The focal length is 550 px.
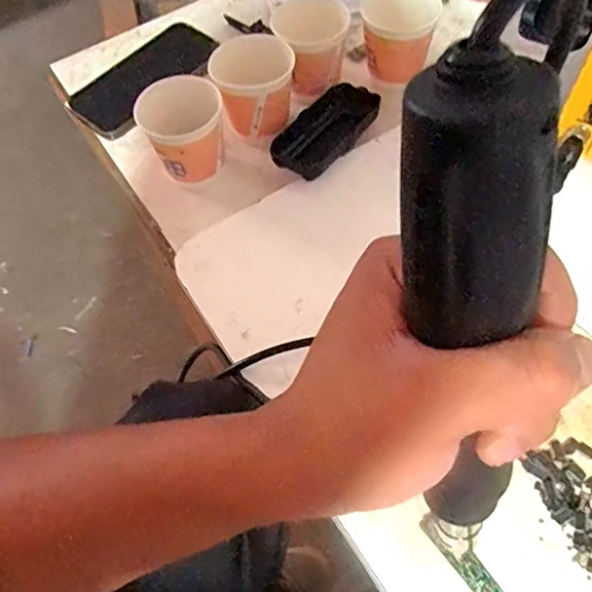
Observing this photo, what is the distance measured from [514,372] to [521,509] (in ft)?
0.729

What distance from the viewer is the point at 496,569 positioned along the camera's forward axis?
0.308 metres

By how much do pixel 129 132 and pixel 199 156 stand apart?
4.38 inches

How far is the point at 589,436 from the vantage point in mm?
342

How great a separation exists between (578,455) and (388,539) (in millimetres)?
129

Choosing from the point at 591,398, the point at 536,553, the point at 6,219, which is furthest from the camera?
the point at 6,219

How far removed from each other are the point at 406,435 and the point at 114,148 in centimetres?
44.9

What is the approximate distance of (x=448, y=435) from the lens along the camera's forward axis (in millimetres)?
151

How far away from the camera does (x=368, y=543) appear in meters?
0.318

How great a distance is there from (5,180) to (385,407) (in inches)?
61.54

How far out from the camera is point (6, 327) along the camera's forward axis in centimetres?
123.2

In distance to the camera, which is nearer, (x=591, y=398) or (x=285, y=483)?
(x=285, y=483)

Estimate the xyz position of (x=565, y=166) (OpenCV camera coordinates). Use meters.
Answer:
(0.210, -0.101, 0.426)

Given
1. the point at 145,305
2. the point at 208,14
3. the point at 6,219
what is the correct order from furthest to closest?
1. the point at 6,219
2. the point at 145,305
3. the point at 208,14

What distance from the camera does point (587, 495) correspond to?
0.321 meters

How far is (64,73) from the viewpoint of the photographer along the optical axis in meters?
0.575

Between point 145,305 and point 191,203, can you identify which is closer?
point 191,203

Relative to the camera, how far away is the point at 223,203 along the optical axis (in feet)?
1.631

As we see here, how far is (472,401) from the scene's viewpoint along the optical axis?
14.6cm

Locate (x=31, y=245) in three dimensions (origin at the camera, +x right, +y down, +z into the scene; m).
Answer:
(-0.646, -0.123, 1.336)

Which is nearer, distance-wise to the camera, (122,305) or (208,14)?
(208,14)

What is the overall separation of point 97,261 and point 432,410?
124.8cm

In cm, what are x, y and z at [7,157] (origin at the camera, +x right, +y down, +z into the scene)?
(-78.9, -37.9, 149.3)
